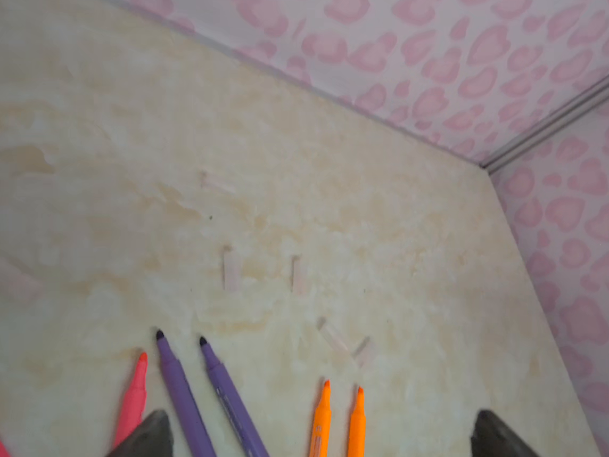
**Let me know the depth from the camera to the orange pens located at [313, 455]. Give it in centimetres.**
~32.1cm

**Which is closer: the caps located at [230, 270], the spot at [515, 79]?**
The caps located at [230, 270]

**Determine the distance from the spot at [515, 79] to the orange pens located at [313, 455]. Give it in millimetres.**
~691mm

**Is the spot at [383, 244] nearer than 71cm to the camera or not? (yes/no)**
Yes

